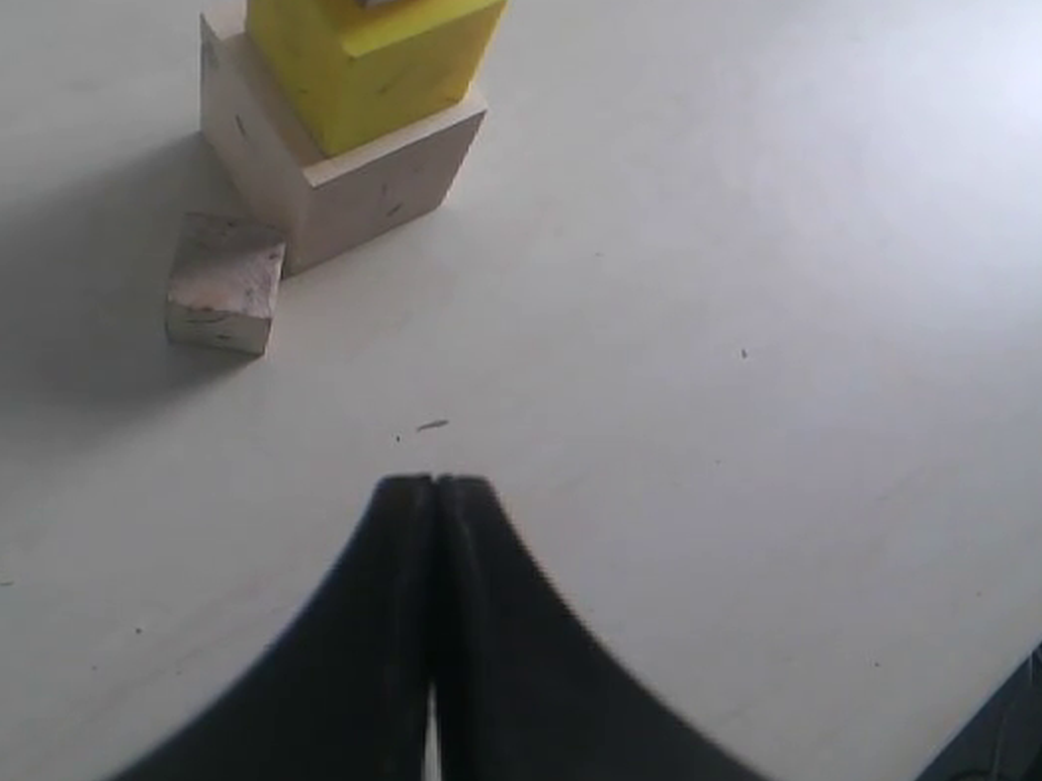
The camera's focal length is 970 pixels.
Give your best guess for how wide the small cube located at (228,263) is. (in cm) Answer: Something like 3.8 cm.
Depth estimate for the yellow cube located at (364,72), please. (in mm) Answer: I'd estimate 304 mm.
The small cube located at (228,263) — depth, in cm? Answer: Close to 36.2 cm.
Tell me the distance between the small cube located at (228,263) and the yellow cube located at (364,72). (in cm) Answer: My estimate is 9.9 cm.
